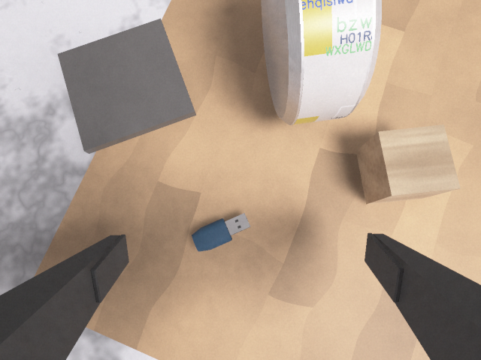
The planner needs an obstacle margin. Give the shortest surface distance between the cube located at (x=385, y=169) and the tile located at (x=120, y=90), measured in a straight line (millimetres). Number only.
98
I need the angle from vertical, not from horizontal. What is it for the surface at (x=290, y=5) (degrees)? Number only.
42
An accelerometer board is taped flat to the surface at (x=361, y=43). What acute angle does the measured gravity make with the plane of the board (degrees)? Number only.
44
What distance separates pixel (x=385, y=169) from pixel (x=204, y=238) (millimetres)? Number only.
97
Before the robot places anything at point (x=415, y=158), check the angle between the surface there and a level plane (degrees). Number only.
0
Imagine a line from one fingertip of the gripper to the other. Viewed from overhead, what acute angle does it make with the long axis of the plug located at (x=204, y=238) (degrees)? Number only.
23
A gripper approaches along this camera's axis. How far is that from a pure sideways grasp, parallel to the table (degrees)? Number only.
78
